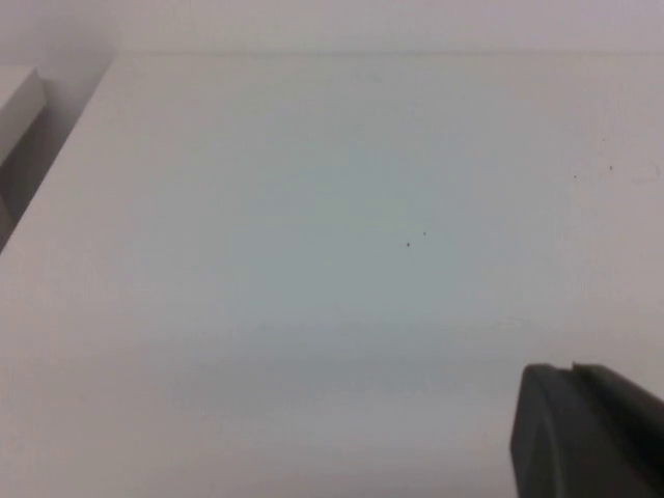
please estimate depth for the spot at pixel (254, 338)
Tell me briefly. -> Estimated at 31.7 cm.
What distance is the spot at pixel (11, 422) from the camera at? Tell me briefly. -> The camera is 28.0 cm from the spot at pixel (11, 422).
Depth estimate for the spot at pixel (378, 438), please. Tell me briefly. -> About 27.3 cm from the camera.
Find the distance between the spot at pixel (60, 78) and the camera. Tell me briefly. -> It's roughly 60.8 cm from the lens.
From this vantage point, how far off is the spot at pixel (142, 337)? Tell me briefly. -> Roughly 31.8 cm from the viewpoint.
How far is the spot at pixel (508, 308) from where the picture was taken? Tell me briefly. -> Roughly 33.1 cm from the viewpoint.
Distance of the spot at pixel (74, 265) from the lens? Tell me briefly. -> It's roughly 36.1 cm from the lens.
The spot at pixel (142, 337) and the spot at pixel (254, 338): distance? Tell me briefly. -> About 5.6 cm apart.
